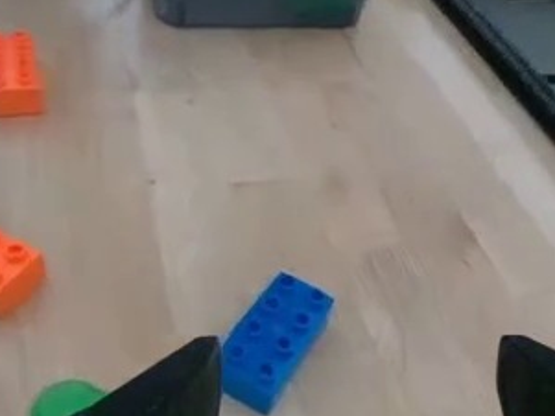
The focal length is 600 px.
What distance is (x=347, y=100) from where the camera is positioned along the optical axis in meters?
0.442

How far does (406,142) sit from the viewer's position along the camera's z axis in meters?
0.414

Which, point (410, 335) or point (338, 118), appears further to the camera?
point (338, 118)

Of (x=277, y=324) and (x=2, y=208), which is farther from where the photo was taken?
(x=2, y=208)

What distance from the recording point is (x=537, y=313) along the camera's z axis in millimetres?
318

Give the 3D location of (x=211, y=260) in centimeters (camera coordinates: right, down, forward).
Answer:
(-3.5, 2.8, 31.4)

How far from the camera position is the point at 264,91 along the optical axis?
0.434 meters

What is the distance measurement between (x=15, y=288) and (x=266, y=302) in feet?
0.373

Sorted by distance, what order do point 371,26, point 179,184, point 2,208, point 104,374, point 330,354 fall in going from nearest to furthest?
point 104,374 → point 330,354 → point 2,208 → point 179,184 → point 371,26

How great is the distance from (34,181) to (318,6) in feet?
0.897

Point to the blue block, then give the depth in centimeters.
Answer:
(277,337), 25.9 centimeters

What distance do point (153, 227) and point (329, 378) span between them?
0.412 feet

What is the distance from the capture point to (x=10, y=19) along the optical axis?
454mm

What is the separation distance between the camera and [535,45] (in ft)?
7.643

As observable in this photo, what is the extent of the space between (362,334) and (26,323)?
0.158m

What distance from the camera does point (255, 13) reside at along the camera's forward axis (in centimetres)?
48.4

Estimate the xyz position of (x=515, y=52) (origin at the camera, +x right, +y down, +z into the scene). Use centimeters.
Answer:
(19.6, -12.8, 49.6)

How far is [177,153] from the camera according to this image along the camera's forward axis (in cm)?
37.2
